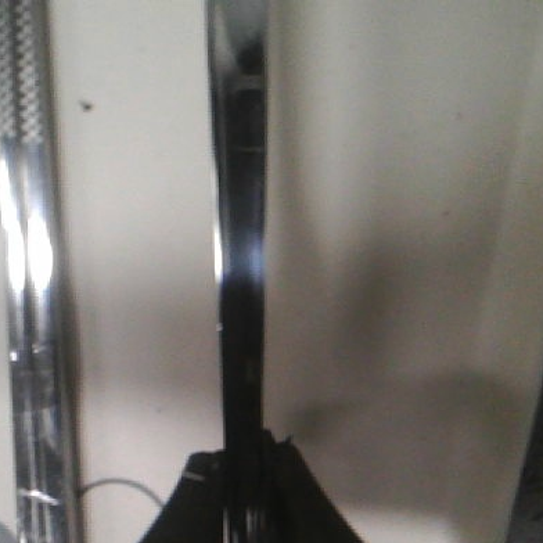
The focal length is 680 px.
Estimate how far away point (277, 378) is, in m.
0.13
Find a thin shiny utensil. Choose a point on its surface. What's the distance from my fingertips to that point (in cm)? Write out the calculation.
Where the fingertips would meet: pixel (251, 503), depth: about 11.7 cm
Thin shiny utensil: pixel (49, 529), depth: about 15.0 cm
Forward = object depth - fingertip depth = 15.0 - 11.7 = 3.3 cm
Right of the fingertips: about -4.3 cm
Down from the fingertips: about 1.5 cm
Total distance = sqrt(forward^2 + right^2 + down^2) = sqrt(3.3^2 + (-4.3)^2 + 1.5^2) = 5.6 cm
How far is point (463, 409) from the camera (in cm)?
12.6
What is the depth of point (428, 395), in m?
0.13
